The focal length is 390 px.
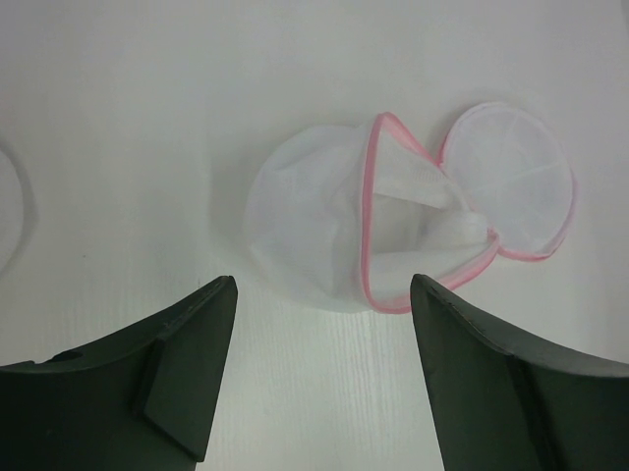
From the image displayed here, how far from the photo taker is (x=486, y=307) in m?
0.371

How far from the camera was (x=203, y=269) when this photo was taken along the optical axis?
0.305 metres

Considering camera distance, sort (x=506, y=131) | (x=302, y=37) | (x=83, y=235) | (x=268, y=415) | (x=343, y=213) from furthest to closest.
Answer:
(x=506, y=131)
(x=302, y=37)
(x=268, y=415)
(x=83, y=235)
(x=343, y=213)

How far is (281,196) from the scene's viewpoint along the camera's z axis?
264 mm

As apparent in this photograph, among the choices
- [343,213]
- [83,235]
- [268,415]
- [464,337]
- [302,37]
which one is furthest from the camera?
[302,37]

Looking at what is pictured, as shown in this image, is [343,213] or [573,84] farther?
[573,84]

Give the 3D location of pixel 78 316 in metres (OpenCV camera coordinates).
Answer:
(-0.177, 0.059, 0.279)

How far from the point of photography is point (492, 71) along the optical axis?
40.1 centimetres

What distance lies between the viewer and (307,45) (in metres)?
0.347

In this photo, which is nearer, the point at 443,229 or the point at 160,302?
the point at 160,302

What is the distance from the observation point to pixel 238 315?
31.0 centimetres

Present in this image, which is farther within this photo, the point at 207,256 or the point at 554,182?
the point at 554,182

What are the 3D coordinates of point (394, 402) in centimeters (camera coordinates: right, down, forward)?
(6.6, 14.7, 33.8)

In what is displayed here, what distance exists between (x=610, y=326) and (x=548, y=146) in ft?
0.677

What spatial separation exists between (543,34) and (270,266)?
407 mm

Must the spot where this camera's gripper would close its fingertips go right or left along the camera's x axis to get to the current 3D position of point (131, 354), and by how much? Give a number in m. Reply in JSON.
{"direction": "left", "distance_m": 0.037}

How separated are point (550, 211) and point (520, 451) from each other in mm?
396

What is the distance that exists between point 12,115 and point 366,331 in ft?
1.060

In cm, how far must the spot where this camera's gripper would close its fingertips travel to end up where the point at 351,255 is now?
8.7

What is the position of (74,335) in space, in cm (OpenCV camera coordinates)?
(-17.9, 7.2, 27.7)

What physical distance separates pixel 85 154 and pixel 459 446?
0.311 metres

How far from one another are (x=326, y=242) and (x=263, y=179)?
76mm

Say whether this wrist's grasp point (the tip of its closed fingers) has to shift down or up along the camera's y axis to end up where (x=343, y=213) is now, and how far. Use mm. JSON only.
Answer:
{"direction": "up", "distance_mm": 33}

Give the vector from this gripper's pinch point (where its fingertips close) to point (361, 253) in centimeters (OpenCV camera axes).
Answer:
(2.4, -0.9, 8.2)

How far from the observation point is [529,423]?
0.063 meters

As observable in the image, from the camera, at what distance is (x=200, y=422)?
0.356 feet

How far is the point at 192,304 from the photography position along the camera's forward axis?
110 mm
